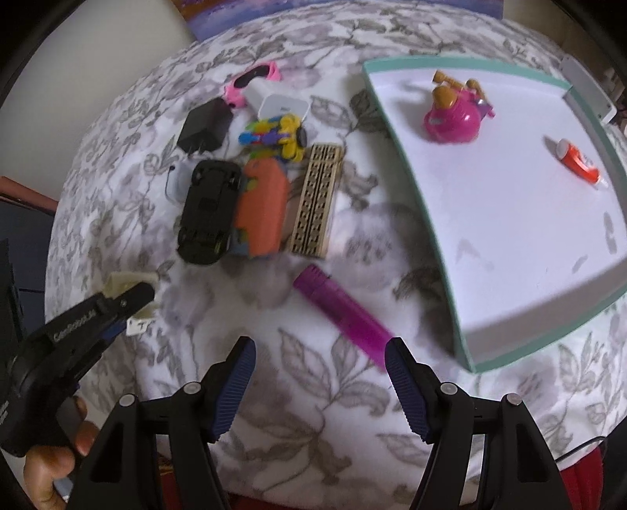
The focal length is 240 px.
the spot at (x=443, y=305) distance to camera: 0.134 m
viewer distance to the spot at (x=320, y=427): 0.141 m
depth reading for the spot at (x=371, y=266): 0.147 m
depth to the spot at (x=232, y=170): 0.146 m
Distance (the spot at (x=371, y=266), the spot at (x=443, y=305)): 0.052 m
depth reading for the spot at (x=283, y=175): 0.151 m
